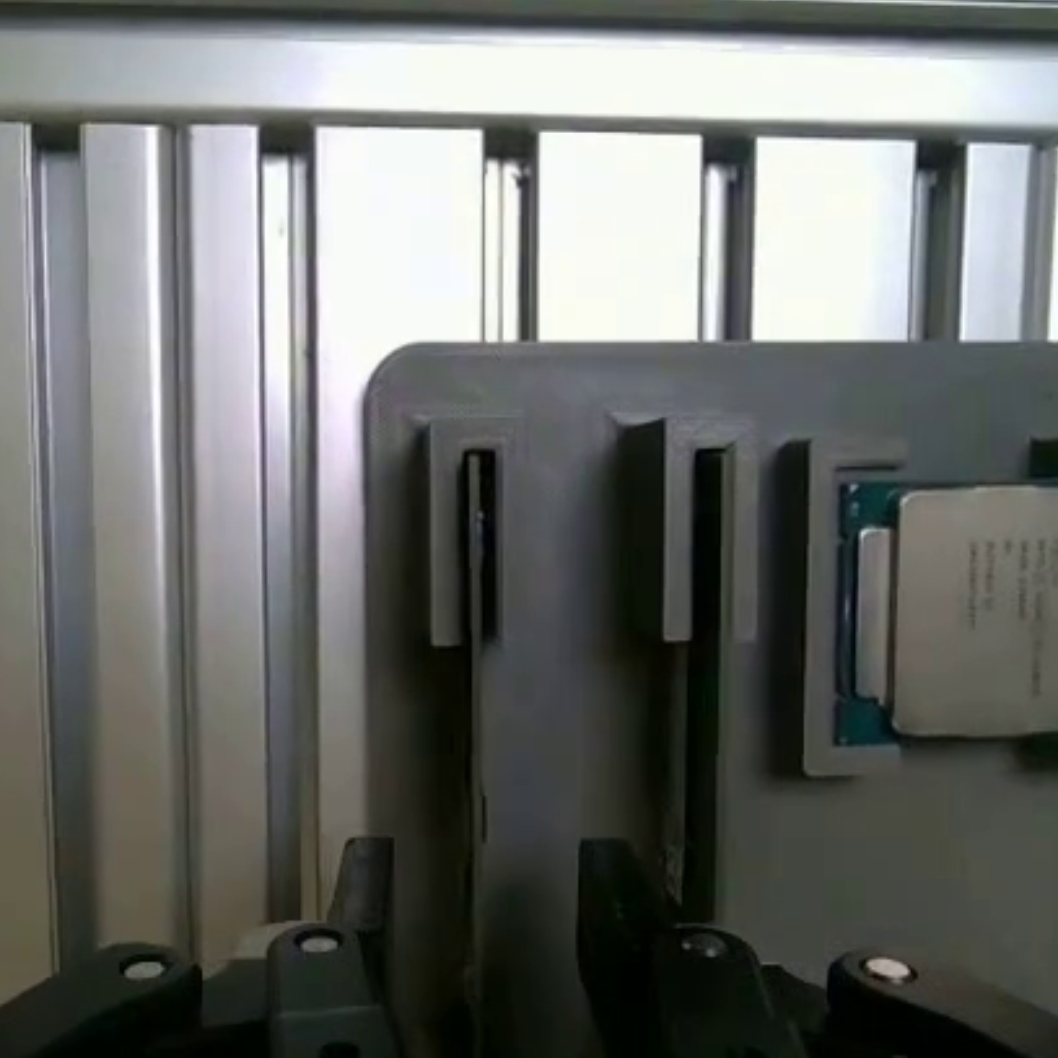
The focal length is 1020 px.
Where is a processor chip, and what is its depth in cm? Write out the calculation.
Pixel: (1007, 574)
Opposite edges: (1002, 486), (1002, 735)
Size in the image = 735 − 486 = 249 px
Physical size ≈ 4.2 cm
Distance = focal length × physical size ÷ size in the image = 1020 × 4.2 ÷ 249 = 17.2 cm
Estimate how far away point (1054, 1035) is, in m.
0.089
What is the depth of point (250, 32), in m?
0.180
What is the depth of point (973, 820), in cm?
18.8
